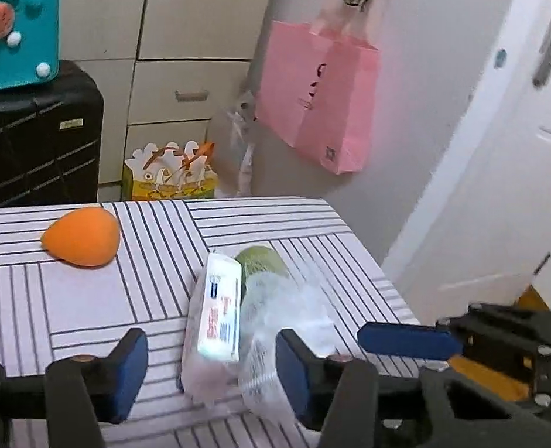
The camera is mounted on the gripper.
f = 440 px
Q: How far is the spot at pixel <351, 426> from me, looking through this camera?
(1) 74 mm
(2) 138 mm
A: 1
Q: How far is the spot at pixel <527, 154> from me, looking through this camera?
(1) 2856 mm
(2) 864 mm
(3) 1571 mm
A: 2
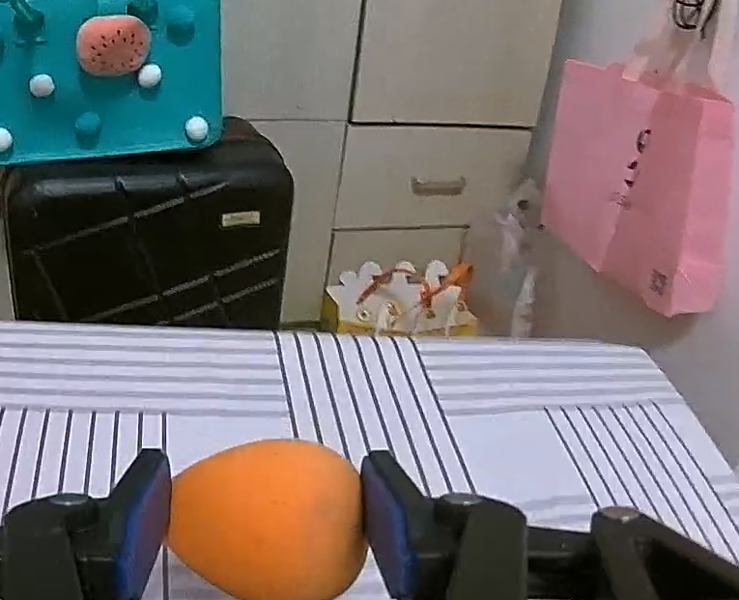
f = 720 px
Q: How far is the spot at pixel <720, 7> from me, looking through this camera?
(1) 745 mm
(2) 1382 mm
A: 1
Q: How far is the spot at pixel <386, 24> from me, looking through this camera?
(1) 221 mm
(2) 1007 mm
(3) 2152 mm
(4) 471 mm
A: 2
